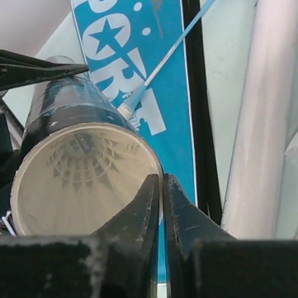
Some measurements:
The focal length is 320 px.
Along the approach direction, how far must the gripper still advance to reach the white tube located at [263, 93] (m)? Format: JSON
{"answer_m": 0.231}
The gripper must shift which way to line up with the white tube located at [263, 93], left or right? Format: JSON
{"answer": "right"}
